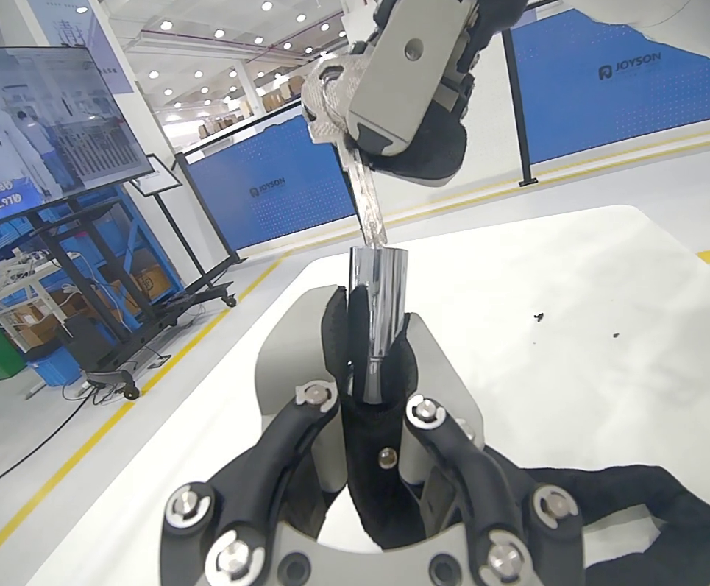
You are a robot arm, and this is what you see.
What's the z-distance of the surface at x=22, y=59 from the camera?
approximately 6.1 feet
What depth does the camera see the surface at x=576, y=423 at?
approximately 0.8 feet
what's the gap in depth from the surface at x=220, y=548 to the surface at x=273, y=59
approximately 16.9 feet
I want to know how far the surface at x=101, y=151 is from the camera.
approximately 7.2 feet
